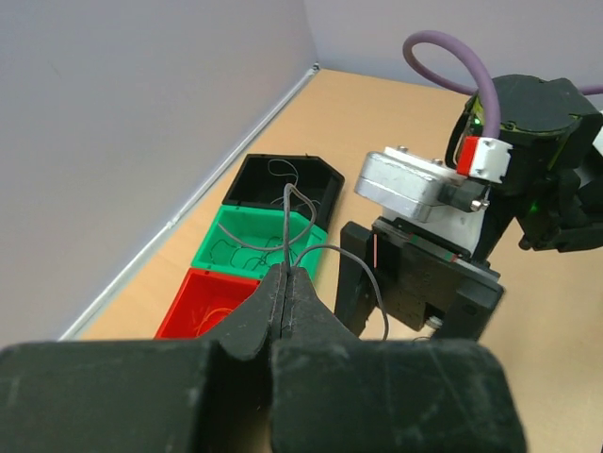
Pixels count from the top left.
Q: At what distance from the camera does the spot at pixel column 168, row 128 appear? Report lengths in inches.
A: 26.3 in
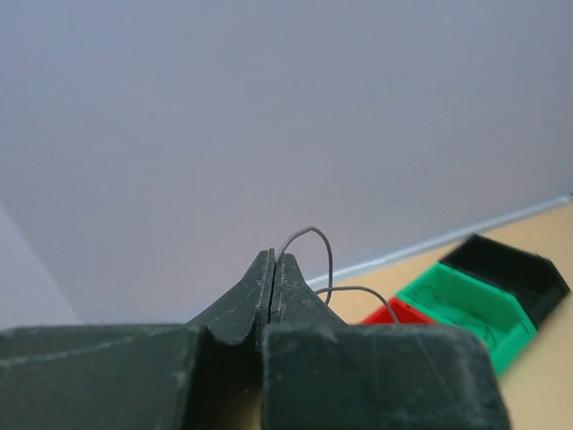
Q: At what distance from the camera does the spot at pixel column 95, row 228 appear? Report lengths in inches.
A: 25.1 in
